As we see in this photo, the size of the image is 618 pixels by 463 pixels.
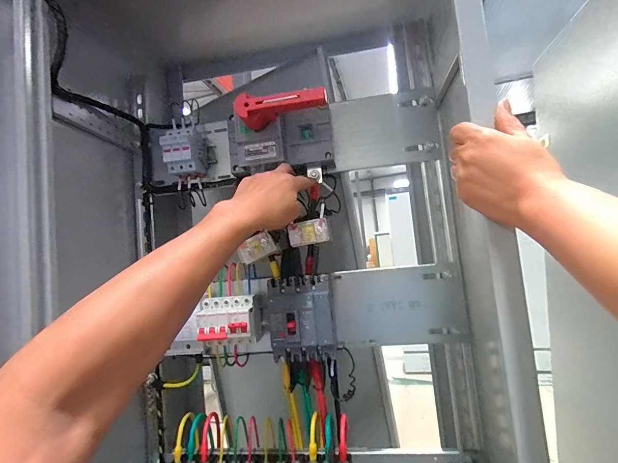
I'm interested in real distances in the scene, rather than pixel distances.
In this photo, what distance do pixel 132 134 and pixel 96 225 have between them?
19.2 cm

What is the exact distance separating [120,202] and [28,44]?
268 mm

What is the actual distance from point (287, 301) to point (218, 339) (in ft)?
0.416

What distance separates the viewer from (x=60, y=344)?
0.241 metres

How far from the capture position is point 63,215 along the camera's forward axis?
0.493 m

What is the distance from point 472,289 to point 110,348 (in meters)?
0.510

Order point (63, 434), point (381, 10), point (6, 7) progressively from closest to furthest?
point (63, 434) → point (6, 7) → point (381, 10)

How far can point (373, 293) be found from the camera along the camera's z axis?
571mm

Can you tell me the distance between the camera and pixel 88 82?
0.559 m

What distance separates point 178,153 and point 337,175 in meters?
0.283

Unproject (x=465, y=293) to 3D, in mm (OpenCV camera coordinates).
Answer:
(257, 103, 551)

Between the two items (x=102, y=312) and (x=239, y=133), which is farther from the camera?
(x=239, y=133)

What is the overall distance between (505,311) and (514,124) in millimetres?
195

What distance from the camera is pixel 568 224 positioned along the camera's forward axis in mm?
247

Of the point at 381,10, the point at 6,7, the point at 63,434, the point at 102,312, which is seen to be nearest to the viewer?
the point at 63,434

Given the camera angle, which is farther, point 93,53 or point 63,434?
point 93,53

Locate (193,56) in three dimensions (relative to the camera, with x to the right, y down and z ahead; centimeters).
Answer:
(-28.4, -43.0, 82.0)

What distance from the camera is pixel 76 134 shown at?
0.524 meters

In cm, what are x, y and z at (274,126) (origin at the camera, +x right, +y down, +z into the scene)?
(-5.4, -16.6, 52.9)

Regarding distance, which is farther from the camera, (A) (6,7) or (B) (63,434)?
(A) (6,7)

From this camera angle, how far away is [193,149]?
0.581 meters

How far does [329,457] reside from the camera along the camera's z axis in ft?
1.731

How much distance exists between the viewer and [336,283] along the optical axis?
575 millimetres
